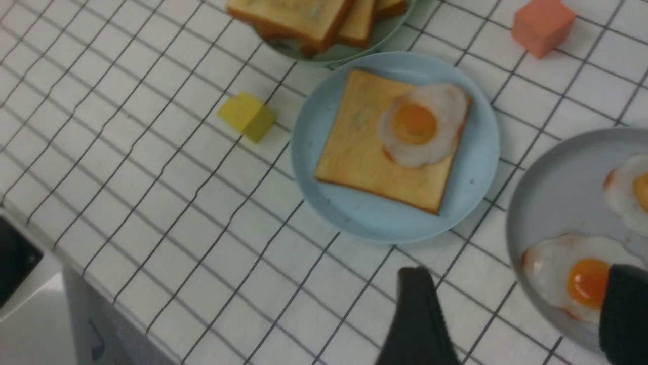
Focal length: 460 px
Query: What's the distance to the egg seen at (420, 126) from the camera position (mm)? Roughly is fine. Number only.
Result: 405
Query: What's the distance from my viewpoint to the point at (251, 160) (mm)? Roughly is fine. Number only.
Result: 466
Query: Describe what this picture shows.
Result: A black two-fingered gripper is over a white gridded surface with plates of toast and fried eggs, plus a yellow block and an orange-red block.
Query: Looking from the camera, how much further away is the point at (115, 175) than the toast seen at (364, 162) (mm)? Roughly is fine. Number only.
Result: 85
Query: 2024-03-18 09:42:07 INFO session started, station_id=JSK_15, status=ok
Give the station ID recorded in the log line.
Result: JSK_15
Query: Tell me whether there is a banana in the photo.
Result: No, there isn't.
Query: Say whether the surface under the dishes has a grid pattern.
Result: Yes, it does.
